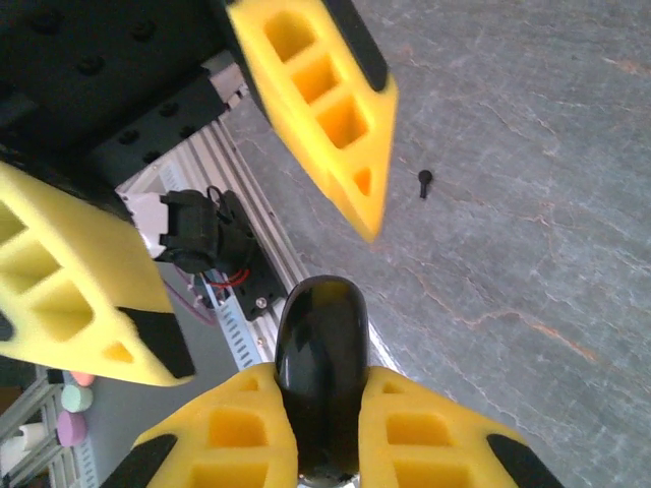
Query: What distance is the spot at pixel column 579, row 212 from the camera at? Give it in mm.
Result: Around 366 mm.
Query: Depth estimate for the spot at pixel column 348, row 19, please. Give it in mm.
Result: 93 mm or so.
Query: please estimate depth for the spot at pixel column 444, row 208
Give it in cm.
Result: I'd say 43.4 cm.
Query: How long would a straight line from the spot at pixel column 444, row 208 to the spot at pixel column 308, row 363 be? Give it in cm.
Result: 38.2 cm or so.
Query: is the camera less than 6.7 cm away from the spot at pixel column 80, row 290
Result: no
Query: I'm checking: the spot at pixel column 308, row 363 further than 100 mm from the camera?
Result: no
